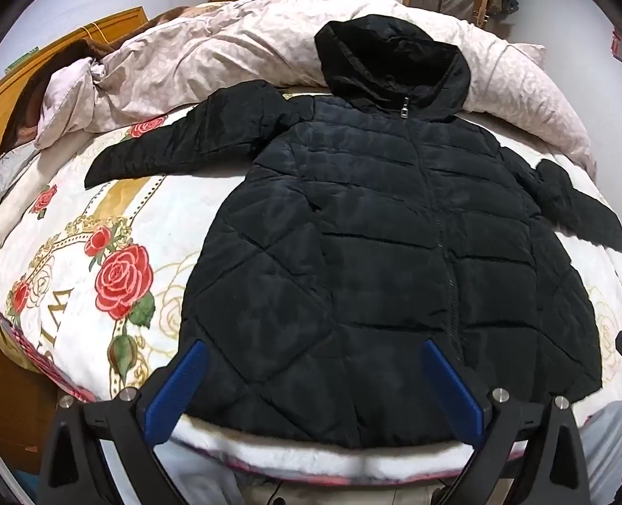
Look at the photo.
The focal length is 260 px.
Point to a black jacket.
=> (383, 237)
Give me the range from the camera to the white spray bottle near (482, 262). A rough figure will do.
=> The camera can't see the white spray bottle from here.
